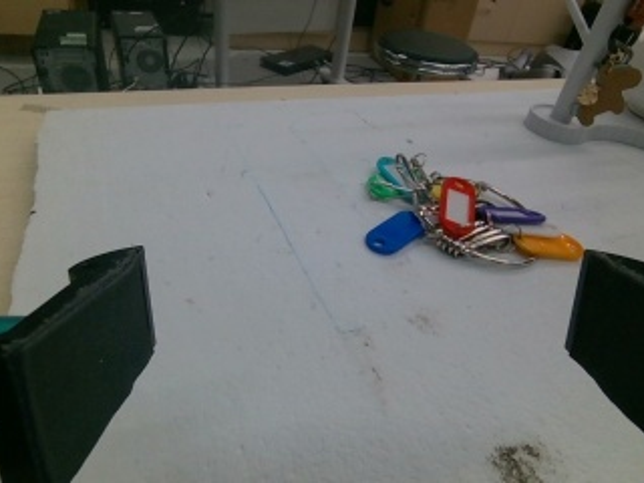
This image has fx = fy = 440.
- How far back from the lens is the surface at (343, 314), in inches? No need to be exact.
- Looks like 8 in.
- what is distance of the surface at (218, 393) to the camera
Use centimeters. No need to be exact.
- It's roughly 18 cm from the lens.
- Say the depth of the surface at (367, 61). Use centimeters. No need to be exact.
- Its depth is about 253 cm.
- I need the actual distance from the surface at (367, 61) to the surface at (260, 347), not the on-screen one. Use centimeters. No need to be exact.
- About 259 cm, straight-line.
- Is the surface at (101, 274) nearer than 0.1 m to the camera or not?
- Yep
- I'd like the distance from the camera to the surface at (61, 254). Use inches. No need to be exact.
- It's 9 in away.
